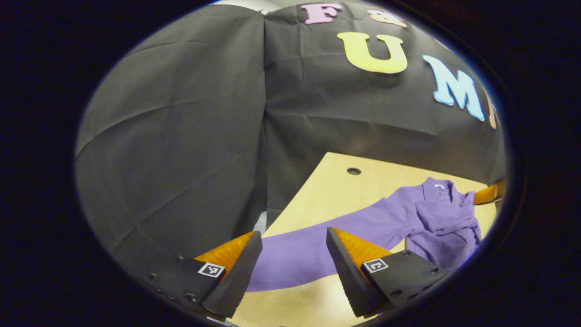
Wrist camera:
(1) What is the depth value of pixel x=240, y=132 in cm? Answer in JSON.
Solution: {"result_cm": 73.8}
(2) Looking at this photo, what's the depth of pixel x=312, y=252 in cm? Answer in JSON.
Solution: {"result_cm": 22.8}
(3) Could you estimate how far pixel x=308, y=250 is from the camera in cm? Answer in JSON.
Solution: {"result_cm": 23.1}
(4) camera to pixel x=339, y=166 distance pls
I need it in cm. Answer in JSON.
Solution: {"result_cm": 57.5}
(5) what is distance of pixel x=220, y=235 to the camera
I need it in cm. Answer in JSON.
Solution: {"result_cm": 67.7}
(6) What's the range from the camera to pixel x=394, y=107 in cm? Answer in JSON.
Solution: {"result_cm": 47.7}
(7) Length of the straight line joining pixel x=220, y=235 and pixel x=240, y=132 in cm? Answer in JSON.
Solution: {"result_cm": 67.1}
